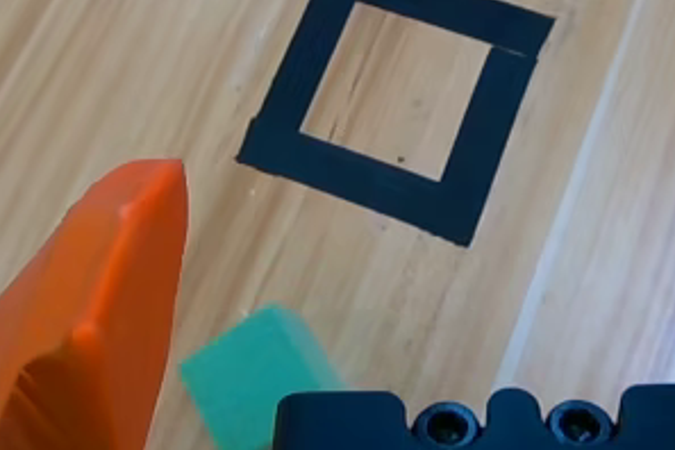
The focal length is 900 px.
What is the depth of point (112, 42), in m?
0.398
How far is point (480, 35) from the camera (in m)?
0.371
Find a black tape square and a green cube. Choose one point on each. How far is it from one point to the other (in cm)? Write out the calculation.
Black tape square: at (448, 205), depth ≈ 35.0 cm
Green cube: at (267, 360), depth ≈ 30.2 cm
Offset in the image plane ≈ 8.0 cm
Depth offset = 35.0 - 30.2 = 4.8 cm
Distance = sqrt(offset in the image plane^2 + depth offset^2) = sqrt(8.0^2 + 4.8^2) = 9.3 cm
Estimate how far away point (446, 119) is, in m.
0.362
